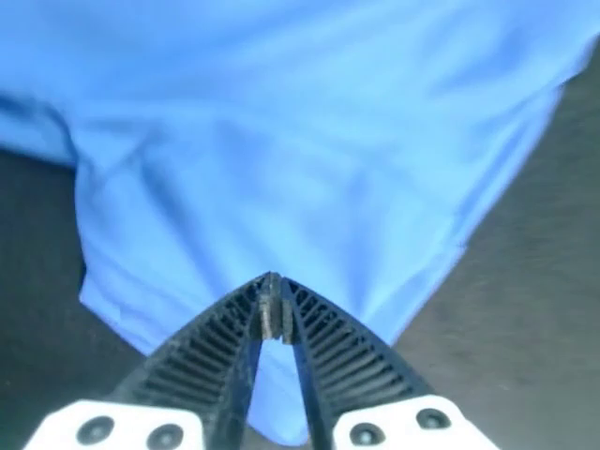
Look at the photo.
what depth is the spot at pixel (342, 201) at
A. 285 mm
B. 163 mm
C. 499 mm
B. 163 mm
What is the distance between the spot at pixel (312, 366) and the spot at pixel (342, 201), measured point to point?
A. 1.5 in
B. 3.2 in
B. 3.2 in
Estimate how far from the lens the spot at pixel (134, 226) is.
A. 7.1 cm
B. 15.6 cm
B. 15.6 cm
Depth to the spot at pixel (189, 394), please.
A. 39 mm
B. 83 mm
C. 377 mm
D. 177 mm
B. 83 mm
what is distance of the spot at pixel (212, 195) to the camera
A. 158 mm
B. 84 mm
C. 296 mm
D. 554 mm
A. 158 mm
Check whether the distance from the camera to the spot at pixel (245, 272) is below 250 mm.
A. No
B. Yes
B. Yes
